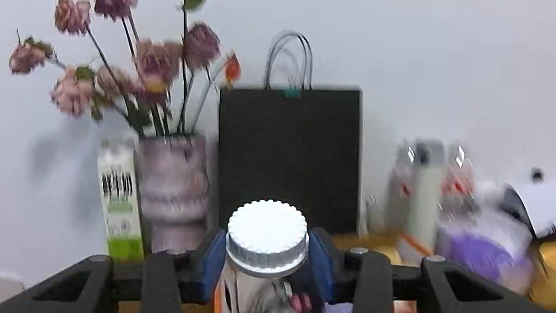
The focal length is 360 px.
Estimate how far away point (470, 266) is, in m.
0.485
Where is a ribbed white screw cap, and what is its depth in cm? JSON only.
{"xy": [267, 234], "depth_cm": 14.1}
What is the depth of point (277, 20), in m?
0.678
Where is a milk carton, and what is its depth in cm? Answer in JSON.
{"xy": [121, 201], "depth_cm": 61.8}
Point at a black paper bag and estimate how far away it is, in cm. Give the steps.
Location: (290, 159)
Endpoints: (217, 156), (361, 161)
Span in pixels = √((361 − 217)² + (161 − 156)²) = 144 px
True span ≈ 25.0 cm
Depth = focal length × true span / span in pixels = 360 × 25.0 / 144 = 62.5 cm
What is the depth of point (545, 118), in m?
0.738
